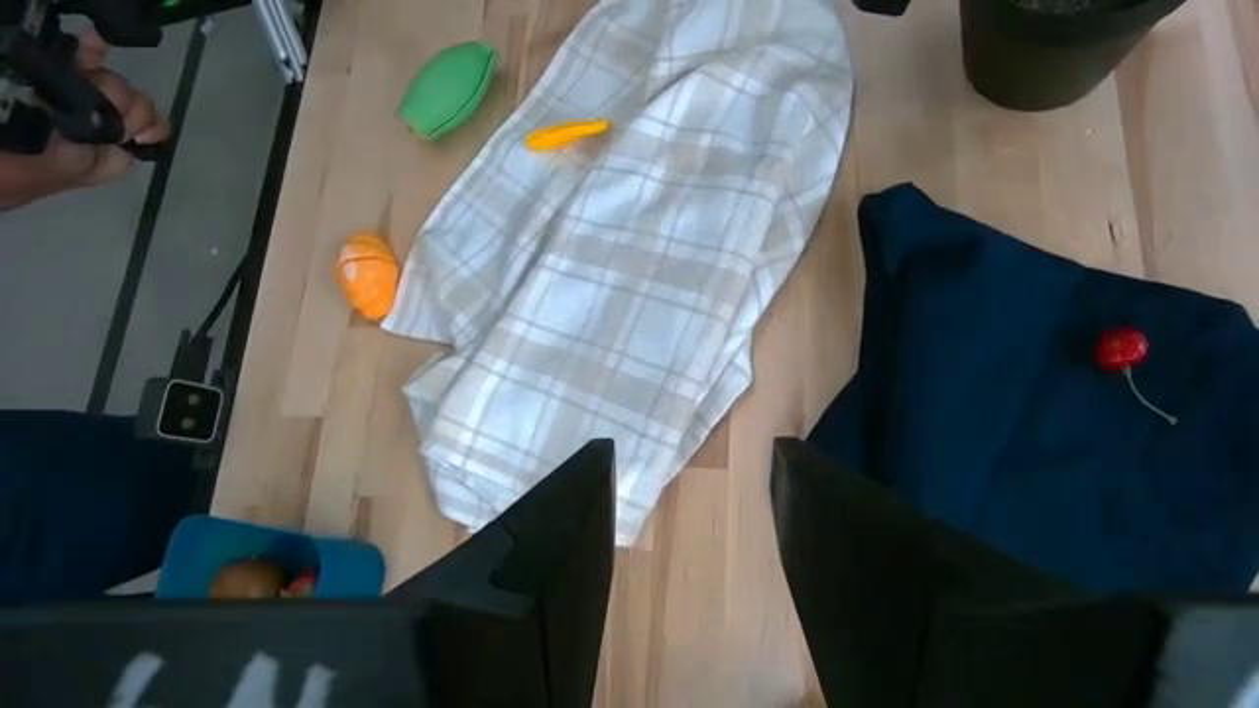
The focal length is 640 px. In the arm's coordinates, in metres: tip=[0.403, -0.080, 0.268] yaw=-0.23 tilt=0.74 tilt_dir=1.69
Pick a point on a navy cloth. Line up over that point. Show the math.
Navy cloth: pixel (980, 415)
Spot straight below the gripper: (807, 536)
Gap right in the image ≈ 0.092 m
Gap up in the image ≈ 0.056 m
Image right, in the arm's axes = (cos(yaw), sin(yaw)) = (cos(-0.23), sin(-0.23)) = (0.974, -0.228)
Image up, in the arm's axes = (-sin(yaw), cos(yaw)) = (0.228, 0.974)
Move = gap right × image right + gap up × image up = 0.092 × (0.974, -0.228) + 0.056 × (0.228, 0.974) = (0.102, 0.034) m
Target = tip + move = (0.403, -0.080) + (0.102, 0.034) = (0.505, -0.046) m
Length of the move = √(0.102² + 0.034²) = 0.108 m
Lined up to begin with (within 0.02 m)? 0.108 ≥ 0.02, so no
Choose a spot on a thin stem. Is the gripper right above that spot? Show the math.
Thin stem: pixel (1147, 404)
Spot straight below the gripper: (807, 536)
Gap right in the image ≈ 0.173 m
Gap up in the image ≈ 0.061 m
Image right, in the arm's axes = (cos(yaw), sin(yaw)) = (cos(-0.23), sin(-0.23)) = (0.974, -0.228)
Image up, in the arm's axes = (-sin(yaw), cos(yaw)) = (0.228, 0.974)
Move = gap right × image right + gap up × image up = 0.173 × (0.974, -0.228) + 0.061 × (0.228, 0.974) = (0.182, 0.020) m
Target = tip + move = (0.403, -0.080) + (0.182, 0.020) = (0.585, -0.060) m
Length of the move = √(0.182² + 0.020²) = 0.183 m
Lined up (within 0.02 m)? 0.183 ≥ 0.02, so no
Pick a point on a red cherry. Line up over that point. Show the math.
Red cherry: pixel (1122, 353)
Spot straight below the gripper: (807, 536)
Gap right in the image ≈ 0.161 m
Gap up in the image ≈ 0.084 m
Image right, in the arm's axes = (cos(yaw), sin(yaw)) = (cos(-0.23), sin(-0.23)) = (0.974, -0.228)
Image up, in the arm's axes = (-sin(yaw), cos(yaw)) = (0.228, 0.974)
Move = gap right × image right + gap up × image up = 0.161 × (0.974, -0.228) + 0.084 × (0.228, 0.974) = (0.176, 0.045) m
Target = tip + move = (0.403, -0.080) + (0.176, 0.045) = (0.579, -0.035) m
Length of the move = √(0.176² + 0.045²) = 0.182 m
Lined up to begin with (within 0.02 m)? 0.182 ≥ 0.02, so no
